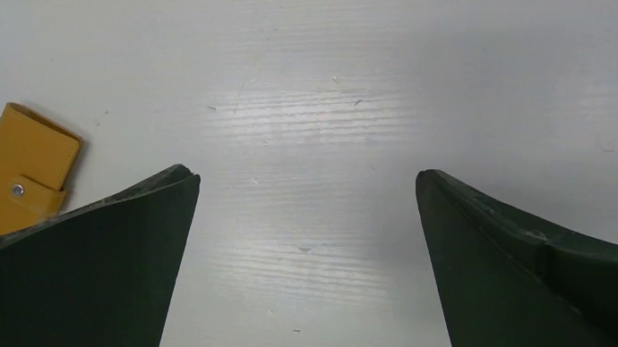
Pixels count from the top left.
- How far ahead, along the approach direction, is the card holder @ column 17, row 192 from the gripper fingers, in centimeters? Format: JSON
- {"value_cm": 6.8}
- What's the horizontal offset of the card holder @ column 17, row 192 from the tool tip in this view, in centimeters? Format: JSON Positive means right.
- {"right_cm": -22.2}
